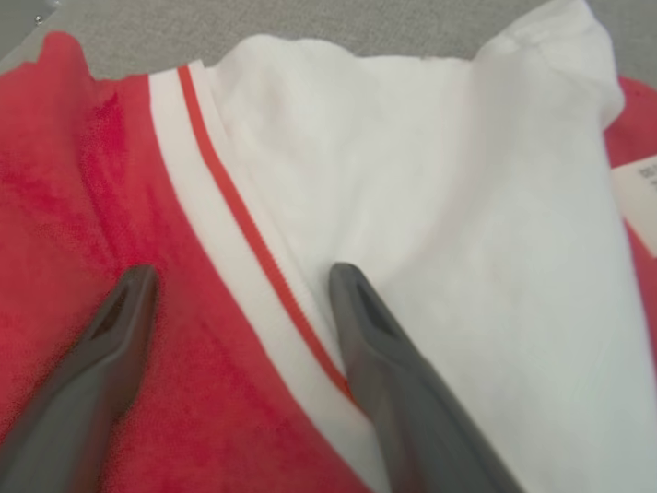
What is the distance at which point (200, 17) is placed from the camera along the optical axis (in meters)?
0.184

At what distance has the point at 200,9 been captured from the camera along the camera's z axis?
18.7 cm

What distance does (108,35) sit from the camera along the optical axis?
7.07 inches

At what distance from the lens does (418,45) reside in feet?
0.562
